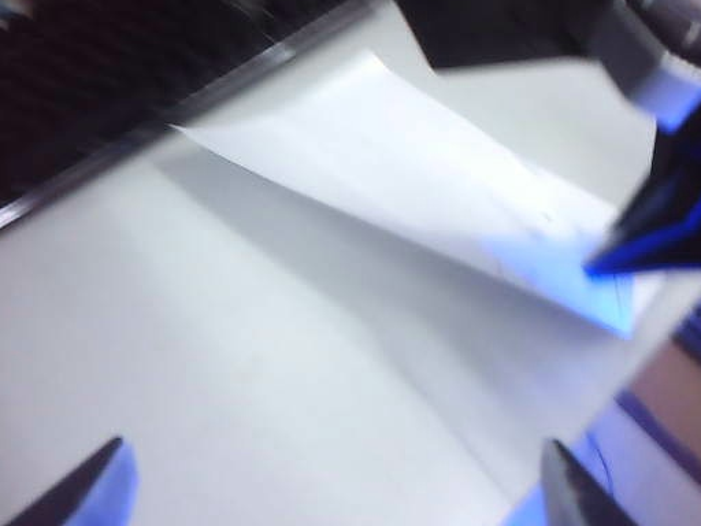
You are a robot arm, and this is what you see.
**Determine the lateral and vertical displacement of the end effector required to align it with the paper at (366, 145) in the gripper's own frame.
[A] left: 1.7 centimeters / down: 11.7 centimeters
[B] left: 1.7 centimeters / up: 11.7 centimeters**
[A] left: 1.7 centimeters / down: 11.7 centimeters

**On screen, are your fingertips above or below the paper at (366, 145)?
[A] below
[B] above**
[A] below

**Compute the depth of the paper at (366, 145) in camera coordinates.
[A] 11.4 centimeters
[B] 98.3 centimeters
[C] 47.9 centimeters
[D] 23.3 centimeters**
[C] 47.9 centimeters

